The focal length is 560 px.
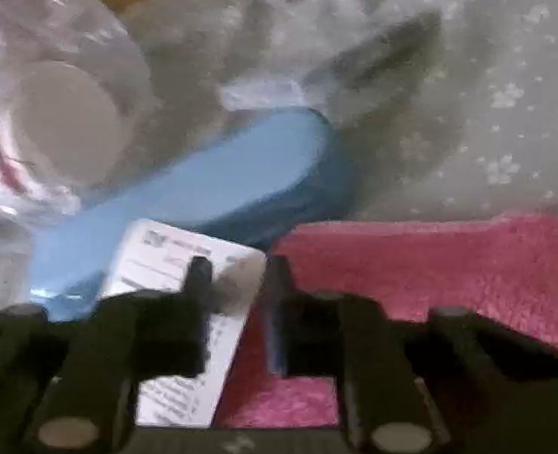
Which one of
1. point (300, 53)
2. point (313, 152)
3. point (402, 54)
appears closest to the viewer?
point (313, 152)

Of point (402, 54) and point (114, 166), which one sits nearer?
point (402, 54)

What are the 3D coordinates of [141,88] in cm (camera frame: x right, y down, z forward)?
(-8.1, -8.1, 31.5)

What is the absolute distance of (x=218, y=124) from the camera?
0.896 ft

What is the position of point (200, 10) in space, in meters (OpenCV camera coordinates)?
(-0.046, -0.128, 0.316)

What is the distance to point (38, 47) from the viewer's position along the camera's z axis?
297mm

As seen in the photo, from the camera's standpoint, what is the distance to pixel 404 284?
154 millimetres

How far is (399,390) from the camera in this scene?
0.070 m

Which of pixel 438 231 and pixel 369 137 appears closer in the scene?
pixel 438 231

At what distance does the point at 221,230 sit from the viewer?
7.52 inches

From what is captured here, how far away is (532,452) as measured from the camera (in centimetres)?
5.5

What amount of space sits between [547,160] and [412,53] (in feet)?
0.287

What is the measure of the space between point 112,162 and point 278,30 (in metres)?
0.117

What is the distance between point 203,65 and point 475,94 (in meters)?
0.172

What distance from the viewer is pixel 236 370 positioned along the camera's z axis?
0.161 meters

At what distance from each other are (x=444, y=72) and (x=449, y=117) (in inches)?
0.99

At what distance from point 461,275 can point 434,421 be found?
0.088 metres

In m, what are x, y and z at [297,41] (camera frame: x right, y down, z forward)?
(0.010, -0.094, 0.274)

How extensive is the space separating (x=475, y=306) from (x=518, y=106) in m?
0.078

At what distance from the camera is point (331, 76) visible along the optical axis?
24.2 centimetres

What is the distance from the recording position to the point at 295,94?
0.247m

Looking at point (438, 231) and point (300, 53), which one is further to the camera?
point (300, 53)

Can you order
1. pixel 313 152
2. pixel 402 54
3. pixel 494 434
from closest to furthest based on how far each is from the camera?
pixel 494 434 < pixel 313 152 < pixel 402 54
